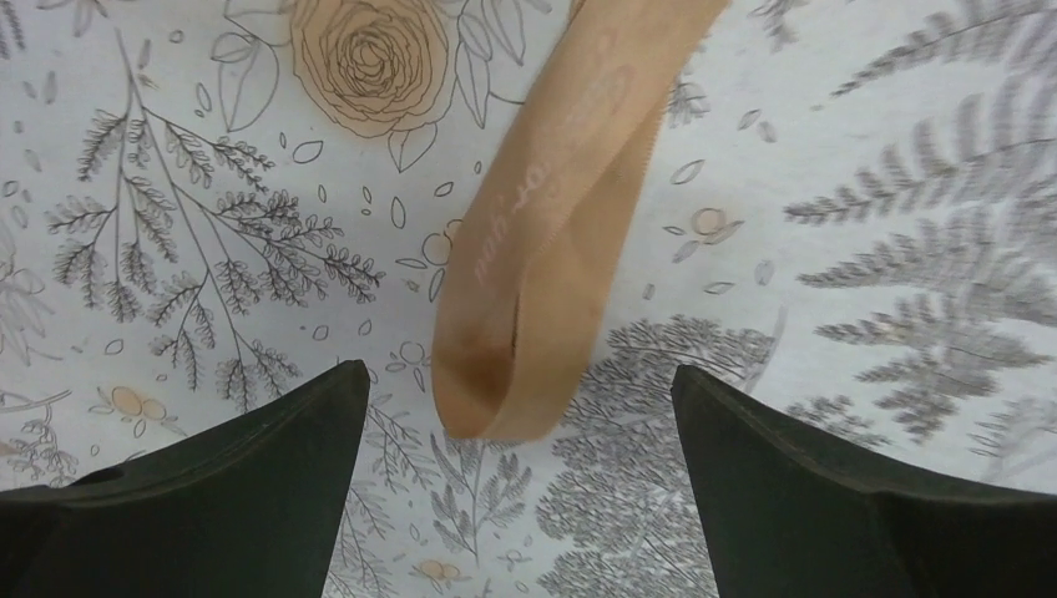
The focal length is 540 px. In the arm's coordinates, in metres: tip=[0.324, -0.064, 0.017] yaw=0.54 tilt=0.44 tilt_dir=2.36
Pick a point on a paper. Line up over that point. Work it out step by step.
Paper: at (834, 273)
Going straight down, the gripper lands at: (523, 372)
Offset right in the picture: about 0.080 m
Offset up in the picture: about 0.029 m
Picture right, in the arm's axes = (cos(yaw), sin(yaw)) = (cos(0.54), sin(0.54)) = (0.858, 0.514)
Picture up, in the arm's axes = (-sin(yaw), cos(yaw)) = (-0.514, 0.858)
Move = offset right * picture right + offset up * picture up = 0.080 * (0.858, 0.514) + 0.029 * (-0.514, 0.858) = (0.054, 0.066) m
Goal = tip + move = (0.324, -0.064) + (0.054, 0.066) = (0.378, 0.002) m
Distance to move = sqrt(0.054^2 + 0.066^2) = 0.085 m
Lined up to begin with (within 0.02 m)? 0.085 >= 0.02, so no
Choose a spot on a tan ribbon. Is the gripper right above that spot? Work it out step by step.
Tan ribbon: at (541, 236)
Going straight down, the gripper lands at: (523, 372)
Offset right in the picture: about 0.004 m
Offset up in the picture: about 0.038 m
Picture right, in the arm's axes = (cos(yaw), sin(yaw)) = (cos(0.54), sin(0.54)) = (0.858, 0.514)
Picture up, in the arm's axes = (-sin(yaw), cos(yaw)) = (-0.514, 0.858)
Move = offset right * picture right + offset up * picture up = 0.004 * (0.858, 0.514) + 0.038 * (-0.514, 0.858) = (-0.016, 0.035) m
Goal = tip + move = (0.324, -0.064) + (-0.016, 0.035) = (0.308, -0.029) m
Distance to move = sqrt((-0.016)^2 + 0.035^2) = 0.038 m
Lined up (within 0.02 m)? 0.038 >= 0.02, so no
